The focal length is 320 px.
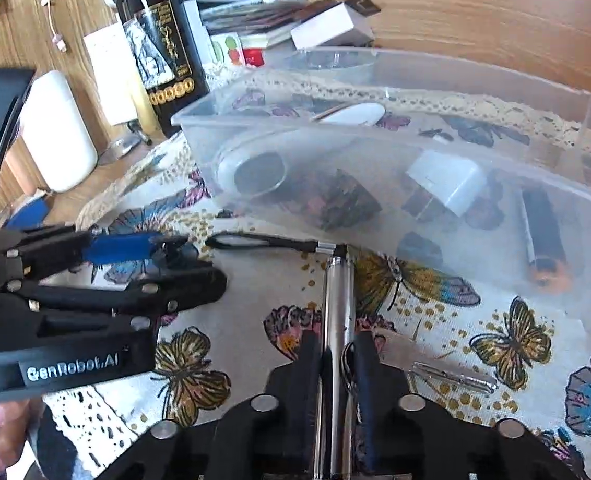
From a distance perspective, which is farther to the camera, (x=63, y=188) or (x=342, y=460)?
(x=63, y=188)

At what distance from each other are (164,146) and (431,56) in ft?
0.897

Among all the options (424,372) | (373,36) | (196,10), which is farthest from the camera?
(373,36)

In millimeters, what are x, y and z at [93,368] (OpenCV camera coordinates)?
(-67, 39, 84)

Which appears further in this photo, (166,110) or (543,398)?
(166,110)

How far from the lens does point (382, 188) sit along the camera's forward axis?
134 mm

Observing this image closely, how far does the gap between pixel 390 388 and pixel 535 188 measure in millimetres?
85

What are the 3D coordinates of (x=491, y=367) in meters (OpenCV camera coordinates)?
(0.083, 0.054, 0.111)

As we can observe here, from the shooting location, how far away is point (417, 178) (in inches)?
4.70

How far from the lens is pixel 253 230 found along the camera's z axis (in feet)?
0.645

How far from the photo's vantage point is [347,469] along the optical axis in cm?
9.3

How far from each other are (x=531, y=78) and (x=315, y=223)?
0.644 feet

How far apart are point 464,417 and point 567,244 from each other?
82 millimetres

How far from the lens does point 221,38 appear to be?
1.018 feet

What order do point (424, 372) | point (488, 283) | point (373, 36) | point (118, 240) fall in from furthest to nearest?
point (373, 36) → point (118, 240) → point (488, 283) → point (424, 372)

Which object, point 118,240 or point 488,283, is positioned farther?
point 118,240

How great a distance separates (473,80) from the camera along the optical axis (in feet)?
0.703

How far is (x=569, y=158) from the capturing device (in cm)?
20.0

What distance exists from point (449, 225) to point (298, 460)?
0.111 m

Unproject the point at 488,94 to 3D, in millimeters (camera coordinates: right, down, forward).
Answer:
(171, -139, 236)

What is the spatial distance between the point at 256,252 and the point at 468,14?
341 mm

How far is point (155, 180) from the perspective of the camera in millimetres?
270

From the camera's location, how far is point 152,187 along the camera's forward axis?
26.3 cm
